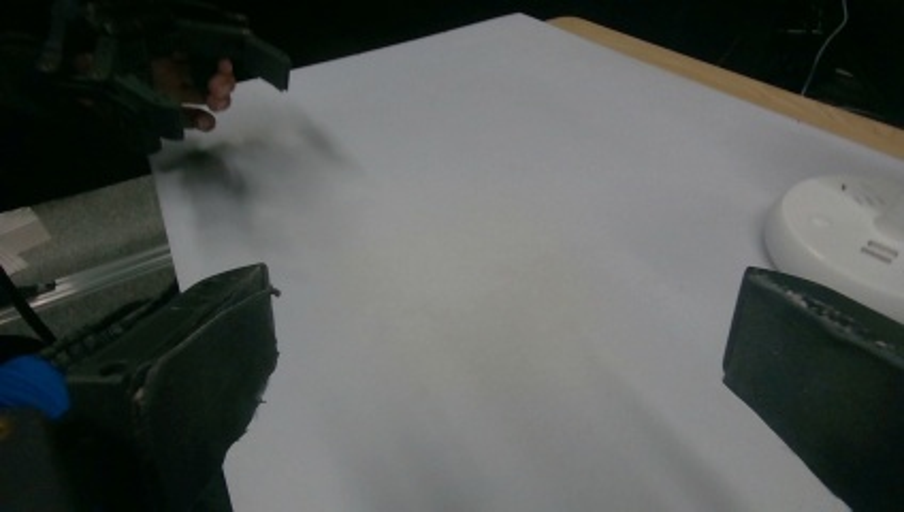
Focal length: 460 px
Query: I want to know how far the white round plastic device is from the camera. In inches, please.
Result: 10.1
